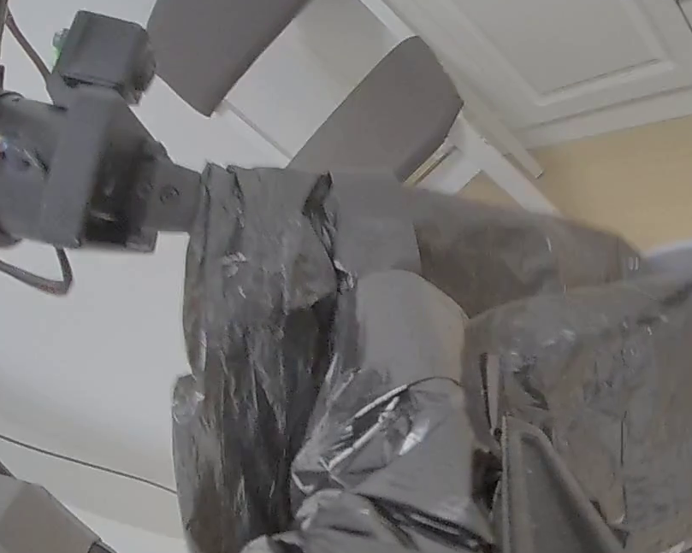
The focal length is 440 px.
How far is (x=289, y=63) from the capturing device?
39.77 inches

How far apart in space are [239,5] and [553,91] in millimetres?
592

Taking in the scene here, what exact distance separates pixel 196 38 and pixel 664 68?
80.1cm

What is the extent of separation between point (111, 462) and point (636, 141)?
135.1 centimetres

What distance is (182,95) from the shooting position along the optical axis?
2.530 ft

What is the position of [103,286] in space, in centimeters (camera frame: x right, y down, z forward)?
(-55.8, 3.7, 101.2)

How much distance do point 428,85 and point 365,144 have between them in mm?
111

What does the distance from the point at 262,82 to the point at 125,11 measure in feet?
1.233

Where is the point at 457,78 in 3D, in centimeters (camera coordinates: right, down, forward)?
(21.5, -40.5, 83.0)

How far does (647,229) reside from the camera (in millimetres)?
611

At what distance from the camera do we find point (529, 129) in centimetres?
87.4

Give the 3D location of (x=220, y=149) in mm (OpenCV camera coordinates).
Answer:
(-336, -317, 1148)

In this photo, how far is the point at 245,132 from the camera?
0.832m

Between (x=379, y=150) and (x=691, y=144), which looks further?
(x=691, y=144)

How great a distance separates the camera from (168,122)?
107.6 cm

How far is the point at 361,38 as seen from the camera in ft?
2.807

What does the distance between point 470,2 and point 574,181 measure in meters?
0.415

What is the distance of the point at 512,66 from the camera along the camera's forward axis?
720 millimetres

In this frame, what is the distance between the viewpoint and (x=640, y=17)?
0.482m
